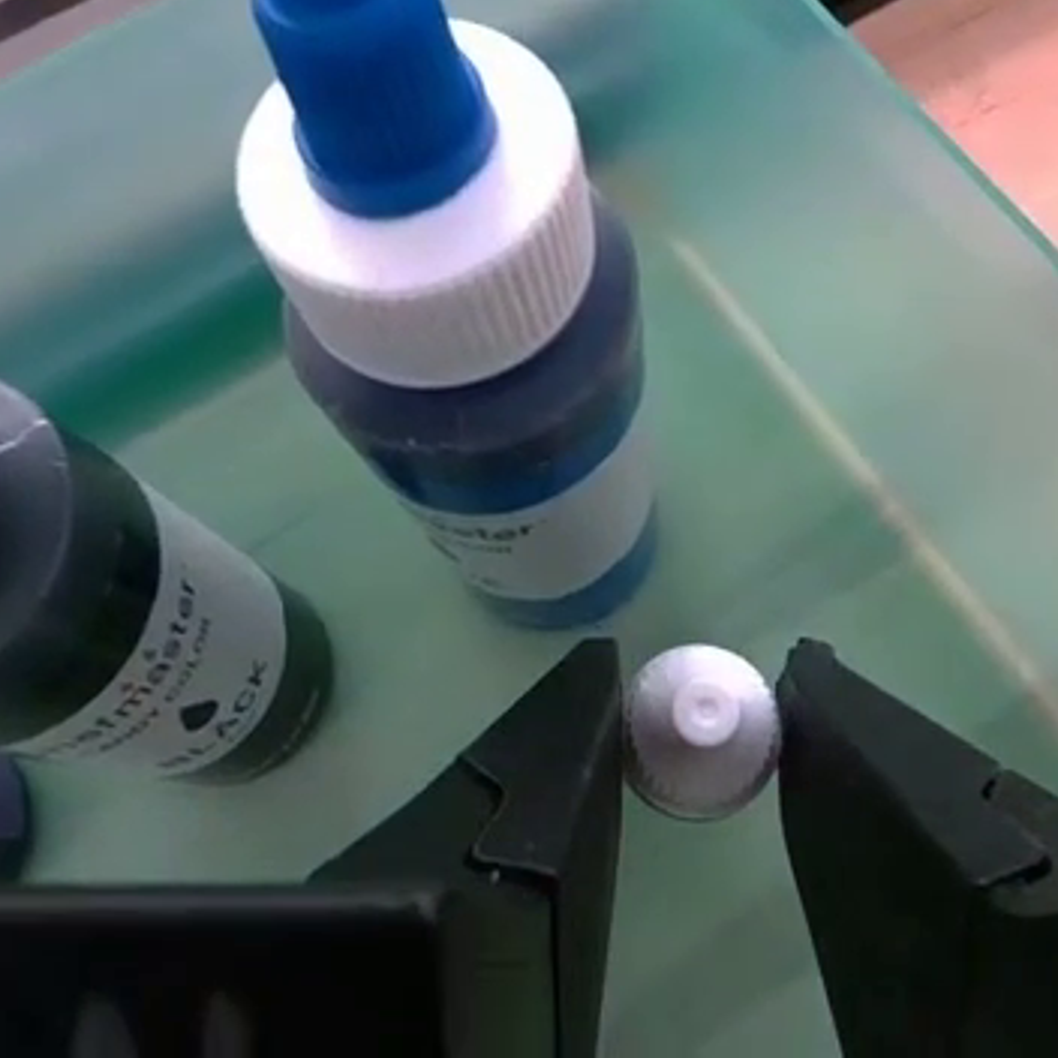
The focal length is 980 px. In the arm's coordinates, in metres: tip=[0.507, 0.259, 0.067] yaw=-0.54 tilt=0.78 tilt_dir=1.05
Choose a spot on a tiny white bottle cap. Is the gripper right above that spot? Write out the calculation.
Tiny white bottle cap: pixel (701, 710)
Where the gripper would land: (716, 694)
Gap right in the image ~ -0.002 m
Gap up in the image ~ -0.004 m
Image right, in the arm's axes = (cos(yaw), sin(yaw)) = (cos(-0.54), sin(-0.54)) = (0.858, -0.514)
Image up, in the arm's axes = (-sin(yaw), cos(yaw)) = (0.514, 0.858)
Move = gap right * image right + gap up * image up = -0.002 * (0.858, -0.514) + (-0.004) * (0.514, 0.858) = (-0.004, -0.002) m
New position = tip + move = (0.507, 0.259) + (-0.004, -0.002) = (0.503, 0.257) m
Distance to move = sqrt((-0.004)**2 + (-0.002)**2) = 0.004 m
Lined up (within 0.02 m)? 0.004 < 0.02, so yes
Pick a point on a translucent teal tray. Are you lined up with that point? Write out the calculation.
Translucent teal tray: pixel (969, 500)
Where the gripper would land: (716, 694)
Gap right in the image ~ 0.046 m
Gap up in the image ~ 0.044 m
Image right, in the arm's axes = (cos(yaw), sin(yaw)) = (cos(-0.54), sin(-0.54)) = (0.858, -0.514)
Image up, in the arm's axes = (-sin(yaw), cos(yaw)) = (0.514, 0.858)
Move = gap right * image right + gap up * image up = 0.046 * (0.858, -0.514) + 0.044 * (0.514, 0.858) = (0.062, 0.014) m
New position = tip + move = (0.507, 0.259) + (0.062, 0.014) = (0.569, 0.273) m
Distance to move = sqrt(0.062**2 + 0.014**2) = 0.064 m
Lined up (within 0.02 m)? 0.064 >= 0.02, so no
